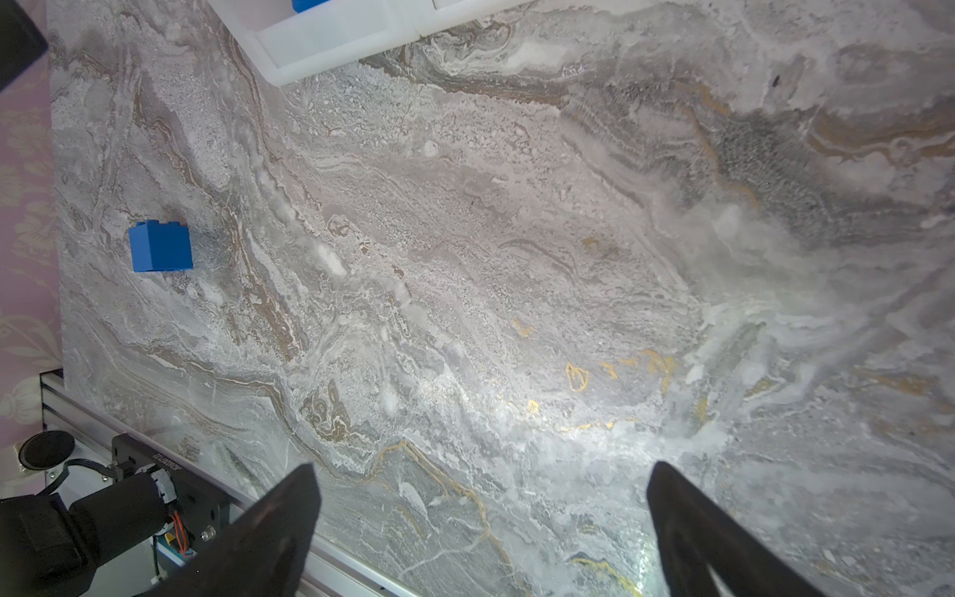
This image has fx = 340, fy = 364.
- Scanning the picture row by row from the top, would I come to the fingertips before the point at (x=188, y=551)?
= yes
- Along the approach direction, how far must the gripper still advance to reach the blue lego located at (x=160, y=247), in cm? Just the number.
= 23
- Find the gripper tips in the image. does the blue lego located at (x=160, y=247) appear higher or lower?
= higher
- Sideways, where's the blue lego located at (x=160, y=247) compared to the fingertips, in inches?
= 11 left
